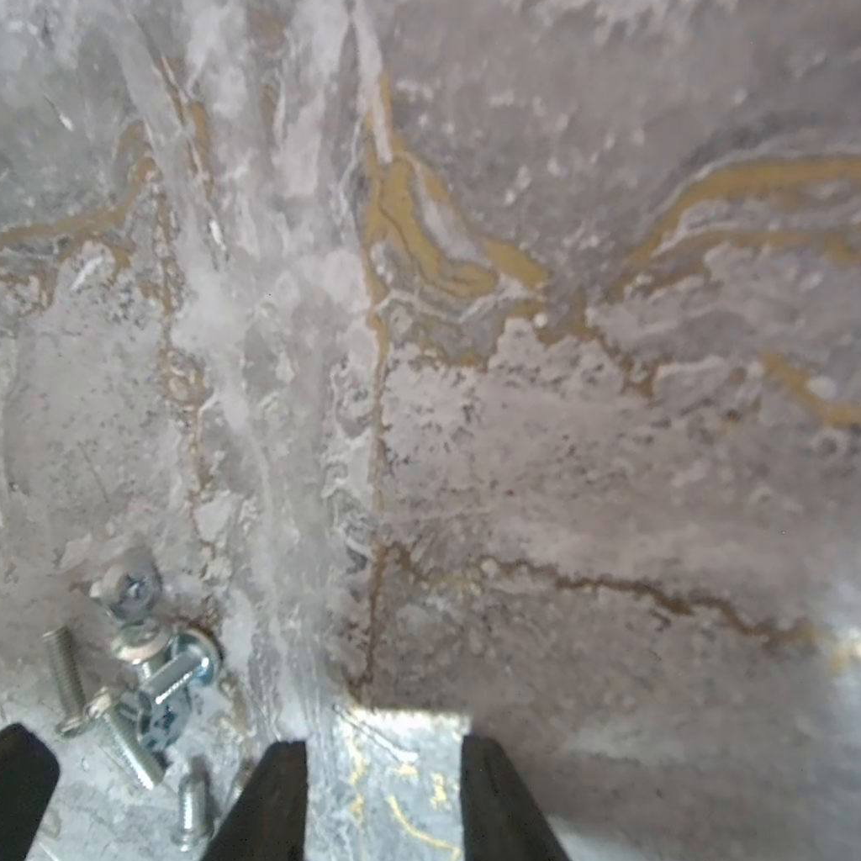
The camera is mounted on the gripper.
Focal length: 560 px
Ignoring sideways offset, the small silvery screw @ (187, 831) is ahead of the fingertips along the gripper's axis by 14 millimetres.
The horizontal offset in the image from the tool tip to the small silvery screw @ (187, 831) is 45 millimetres to the left.
